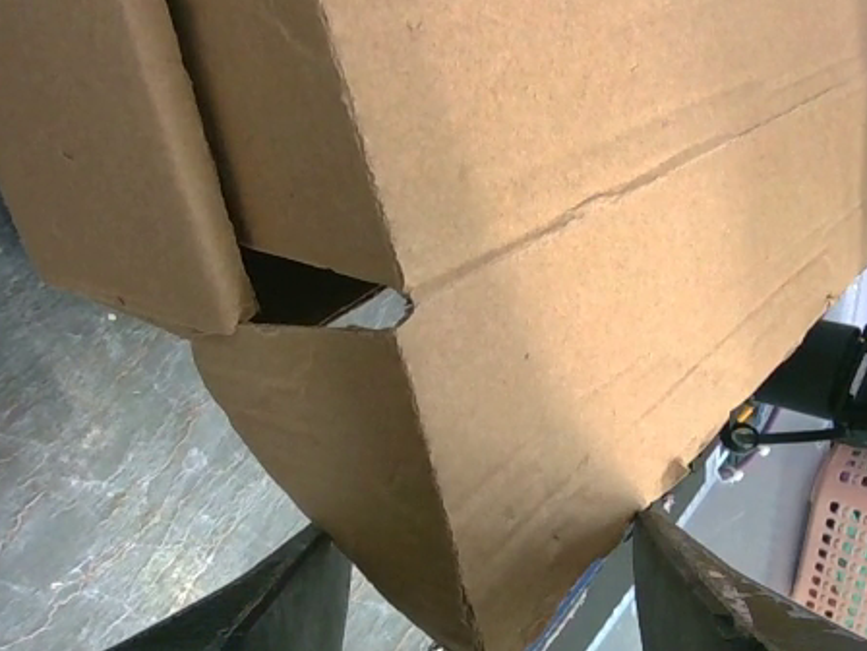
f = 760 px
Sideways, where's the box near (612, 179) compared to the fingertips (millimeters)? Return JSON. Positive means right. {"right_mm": 20}
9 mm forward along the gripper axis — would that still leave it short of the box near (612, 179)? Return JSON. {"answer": true}
